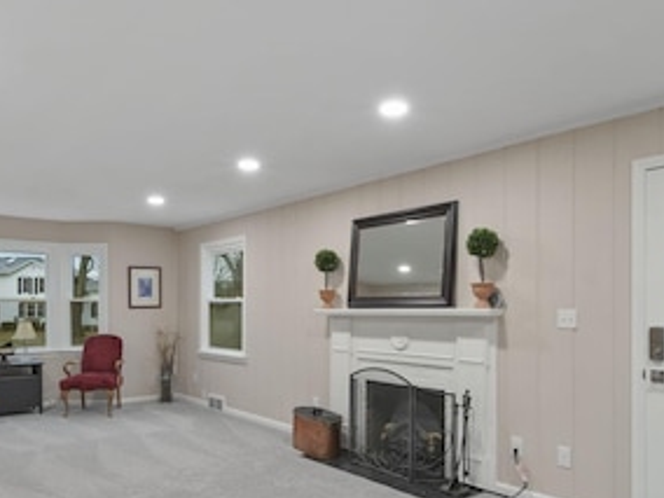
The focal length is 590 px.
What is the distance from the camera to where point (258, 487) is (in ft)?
12.7

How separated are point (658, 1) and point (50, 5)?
7.20 ft

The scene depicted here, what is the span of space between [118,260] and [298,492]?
466 cm

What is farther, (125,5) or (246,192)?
(246,192)

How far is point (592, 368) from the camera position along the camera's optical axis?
343 centimetres

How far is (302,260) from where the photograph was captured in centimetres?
574

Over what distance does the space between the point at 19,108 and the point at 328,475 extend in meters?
3.11

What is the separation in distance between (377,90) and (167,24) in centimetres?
113

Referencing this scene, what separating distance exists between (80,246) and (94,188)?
7.67 feet

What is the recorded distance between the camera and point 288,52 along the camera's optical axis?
8.66 ft

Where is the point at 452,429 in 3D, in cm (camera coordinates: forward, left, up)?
(406, -84, -129)

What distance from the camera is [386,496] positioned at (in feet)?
12.2

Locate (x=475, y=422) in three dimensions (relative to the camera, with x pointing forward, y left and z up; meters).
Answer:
(3.99, -0.98, -1.22)

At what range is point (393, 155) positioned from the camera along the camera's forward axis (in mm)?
4337

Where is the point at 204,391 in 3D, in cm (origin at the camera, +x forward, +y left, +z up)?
(709, 161, -180)

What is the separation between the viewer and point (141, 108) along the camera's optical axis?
3319mm

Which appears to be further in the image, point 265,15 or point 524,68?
point 524,68

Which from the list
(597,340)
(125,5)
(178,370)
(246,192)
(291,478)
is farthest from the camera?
(178,370)

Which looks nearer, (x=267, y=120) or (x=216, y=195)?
(x=267, y=120)

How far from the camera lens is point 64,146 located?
4.04 metres

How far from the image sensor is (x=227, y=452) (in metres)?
4.83

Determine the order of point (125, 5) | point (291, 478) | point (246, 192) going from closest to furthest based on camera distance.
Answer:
point (125, 5)
point (291, 478)
point (246, 192)

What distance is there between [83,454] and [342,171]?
3.17 metres
